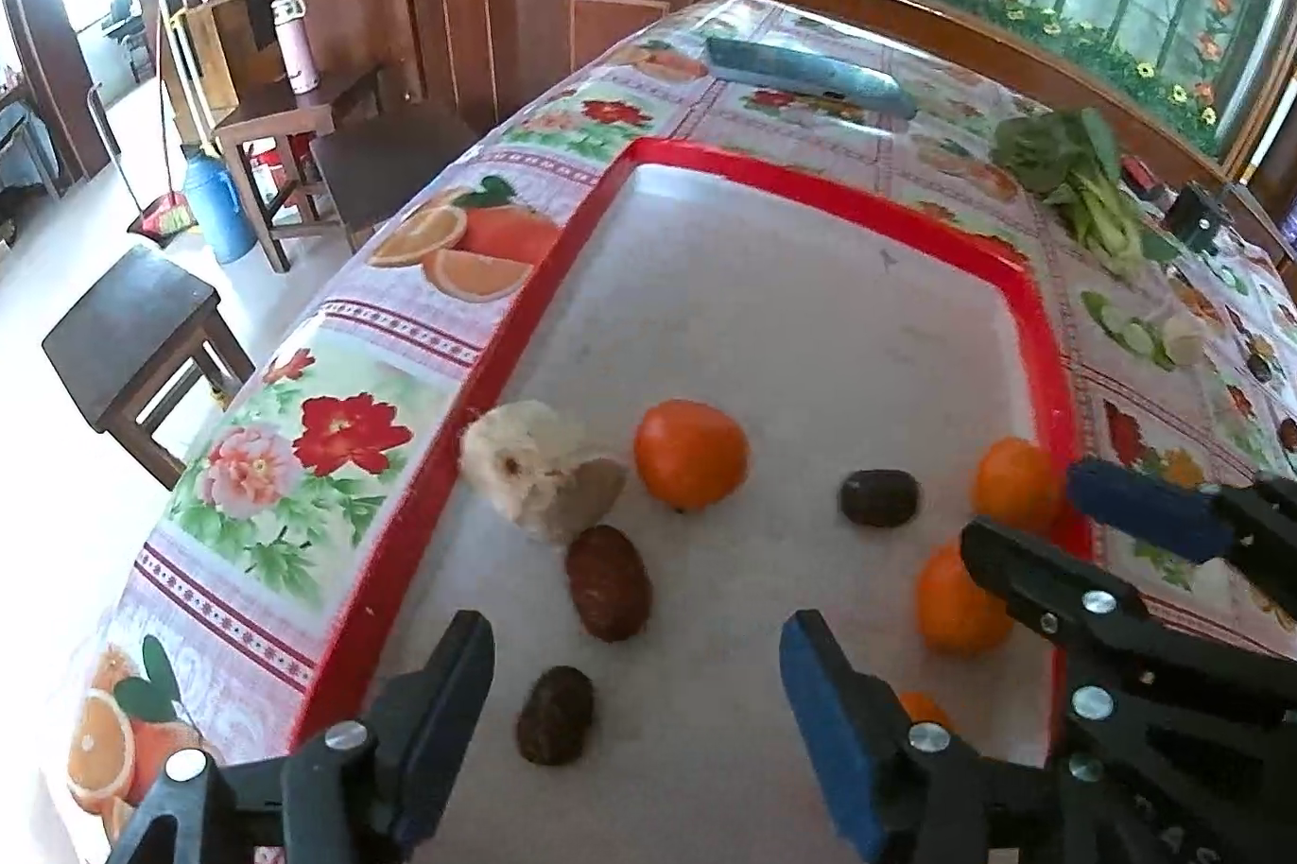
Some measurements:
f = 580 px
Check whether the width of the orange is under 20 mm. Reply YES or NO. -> NO
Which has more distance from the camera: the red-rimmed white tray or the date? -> I'd go with the red-rimmed white tray.
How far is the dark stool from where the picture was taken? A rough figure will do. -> 563 mm from the camera.
